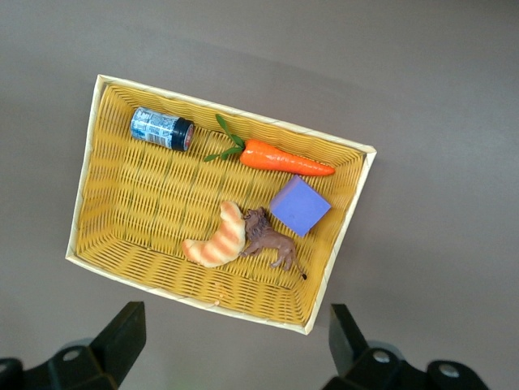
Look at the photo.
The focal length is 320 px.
Along the camera's viewing axis, the yellow basket at [235, 114] is 41.6 cm out.
Measured left/right from the fingertips, the yellow basket at [235, 114] sits 2.1 cm left.
Relative to where the jaws point in the wrist view, the yellow basket at [235, 114] is 13.8 cm up.
